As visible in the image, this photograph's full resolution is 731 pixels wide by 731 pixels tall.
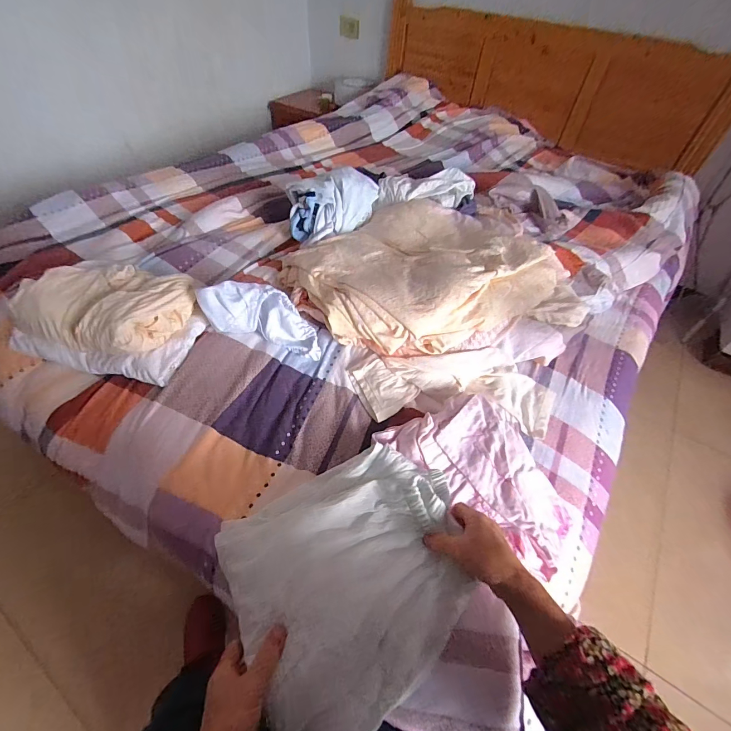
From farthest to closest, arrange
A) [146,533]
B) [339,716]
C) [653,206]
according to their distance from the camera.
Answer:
[653,206], [146,533], [339,716]

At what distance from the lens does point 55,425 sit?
0.605 m

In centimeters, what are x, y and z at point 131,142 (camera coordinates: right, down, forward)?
(-104.2, -99.5, 160.1)

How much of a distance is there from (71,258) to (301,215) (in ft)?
1.811

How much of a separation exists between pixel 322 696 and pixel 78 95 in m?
2.094

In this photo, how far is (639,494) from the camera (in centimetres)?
108.6

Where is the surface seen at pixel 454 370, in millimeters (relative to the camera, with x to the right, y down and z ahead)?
(167, 9, 676)

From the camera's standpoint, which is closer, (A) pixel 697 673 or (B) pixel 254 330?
(B) pixel 254 330

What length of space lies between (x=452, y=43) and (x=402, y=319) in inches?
63.77

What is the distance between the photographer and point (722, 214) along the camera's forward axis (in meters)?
1.386

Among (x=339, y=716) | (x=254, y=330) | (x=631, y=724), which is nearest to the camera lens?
(x=631, y=724)

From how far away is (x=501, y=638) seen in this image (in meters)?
0.420

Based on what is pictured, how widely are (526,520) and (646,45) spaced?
164.4 cm

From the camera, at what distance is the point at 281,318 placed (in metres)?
0.680

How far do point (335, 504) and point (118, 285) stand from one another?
58.1 cm

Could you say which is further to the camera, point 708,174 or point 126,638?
point 708,174

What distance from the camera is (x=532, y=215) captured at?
1.018 meters

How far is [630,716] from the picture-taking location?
0.284m

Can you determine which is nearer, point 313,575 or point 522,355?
point 313,575

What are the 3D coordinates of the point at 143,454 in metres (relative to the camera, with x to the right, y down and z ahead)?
(-0.339, 0.137, 0.549)

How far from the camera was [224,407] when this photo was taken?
2.008ft

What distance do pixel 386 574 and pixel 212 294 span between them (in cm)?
53.2

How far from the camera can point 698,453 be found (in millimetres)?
1189
